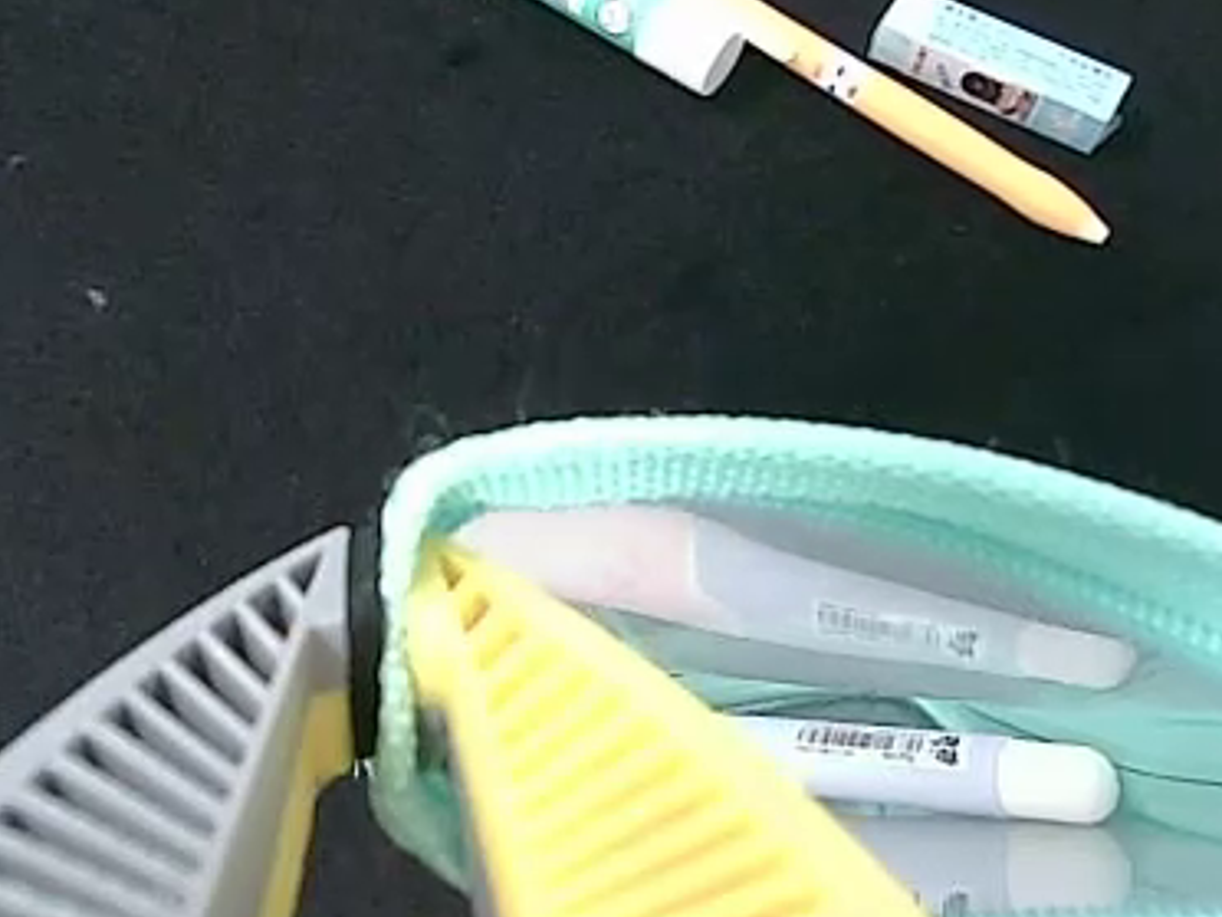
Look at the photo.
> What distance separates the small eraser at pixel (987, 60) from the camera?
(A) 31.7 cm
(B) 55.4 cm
A
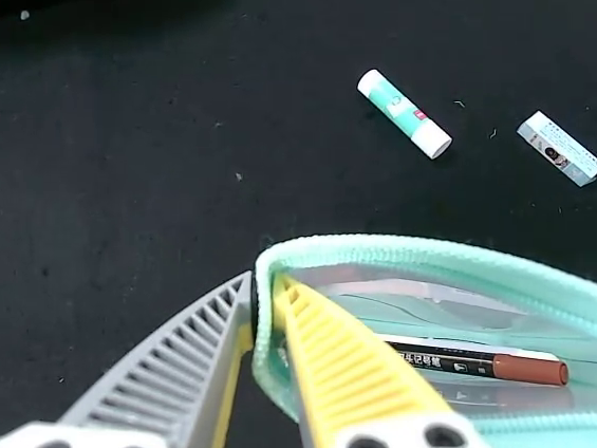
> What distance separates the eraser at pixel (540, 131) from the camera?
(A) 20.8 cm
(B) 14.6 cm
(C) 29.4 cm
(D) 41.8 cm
C
